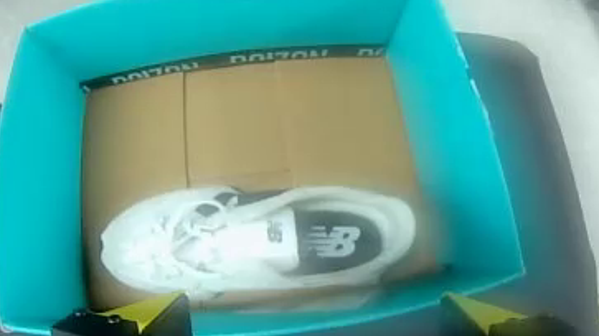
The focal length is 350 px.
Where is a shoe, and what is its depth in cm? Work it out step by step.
Position in the image: (203, 242)
Endpoints: (254, 193), (262, 289)
Span in pixels = √((262 - 254)² + (289 - 193)²) = 96 px
Physical span ≈ 7.6 cm
Depth = focal length × physical span / span in pixels = 350 × 7.6 / 96 = 27.7 cm
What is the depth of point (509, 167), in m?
0.40
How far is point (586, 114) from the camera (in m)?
1.37
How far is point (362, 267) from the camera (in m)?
0.25
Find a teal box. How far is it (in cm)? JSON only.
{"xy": [380, 7], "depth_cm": 33.6}
